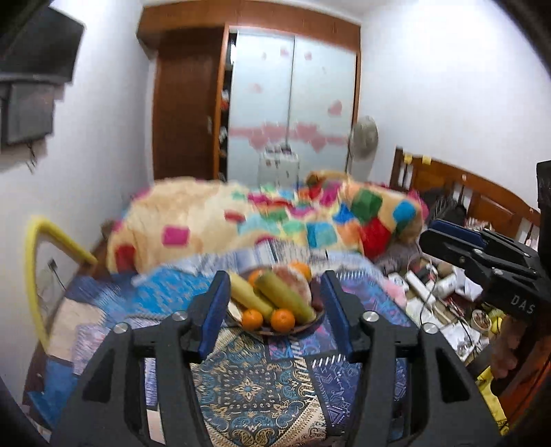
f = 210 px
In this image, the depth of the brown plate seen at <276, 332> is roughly 296 mm.
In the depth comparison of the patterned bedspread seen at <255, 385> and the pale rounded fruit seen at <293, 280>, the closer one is the patterned bedspread.
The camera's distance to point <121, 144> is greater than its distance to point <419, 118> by 323 mm.
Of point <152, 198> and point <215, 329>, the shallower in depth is point <215, 329>.
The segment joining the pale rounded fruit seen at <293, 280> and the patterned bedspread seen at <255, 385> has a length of 193 mm.
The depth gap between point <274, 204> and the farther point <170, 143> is 1294 mm.
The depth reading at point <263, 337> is 307 mm.
